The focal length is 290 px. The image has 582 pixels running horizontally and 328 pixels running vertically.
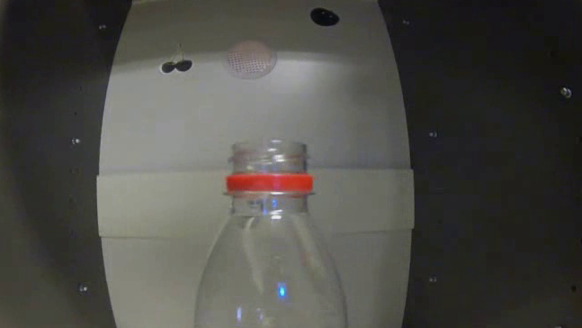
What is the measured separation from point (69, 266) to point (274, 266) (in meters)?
0.23

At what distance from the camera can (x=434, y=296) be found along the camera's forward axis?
225 mm

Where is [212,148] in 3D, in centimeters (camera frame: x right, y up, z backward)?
(-7.8, 1.9, -28.1)

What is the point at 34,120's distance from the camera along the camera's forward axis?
0.16 meters

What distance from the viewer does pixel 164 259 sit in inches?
10.04

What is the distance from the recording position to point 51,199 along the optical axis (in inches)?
7.13

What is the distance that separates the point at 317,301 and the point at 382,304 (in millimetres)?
249

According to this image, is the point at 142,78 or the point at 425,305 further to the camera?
the point at 142,78

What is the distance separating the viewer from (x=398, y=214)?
0.29 m

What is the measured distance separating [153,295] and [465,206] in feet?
1.04

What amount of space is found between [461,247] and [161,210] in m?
0.28

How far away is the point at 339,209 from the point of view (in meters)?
0.28

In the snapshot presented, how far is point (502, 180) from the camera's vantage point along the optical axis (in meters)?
0.16

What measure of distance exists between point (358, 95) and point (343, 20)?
0.13m

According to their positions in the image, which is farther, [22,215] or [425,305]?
[425,305]

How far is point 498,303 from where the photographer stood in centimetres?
13.9

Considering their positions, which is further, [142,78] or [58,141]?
[142,78]

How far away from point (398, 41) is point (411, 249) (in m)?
0.28

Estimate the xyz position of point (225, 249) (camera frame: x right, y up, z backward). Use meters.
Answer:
(-0.021, -0.031, -0.088)

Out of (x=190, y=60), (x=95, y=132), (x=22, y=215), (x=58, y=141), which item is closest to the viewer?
(x=22, y=215)

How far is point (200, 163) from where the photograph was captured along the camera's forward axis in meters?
0.28

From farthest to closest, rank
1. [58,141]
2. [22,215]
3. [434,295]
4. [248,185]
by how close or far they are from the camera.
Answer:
[434,295] > [58,141] > [22,215] > [248,185]

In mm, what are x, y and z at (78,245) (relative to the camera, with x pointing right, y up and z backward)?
(-205, -81, -212)
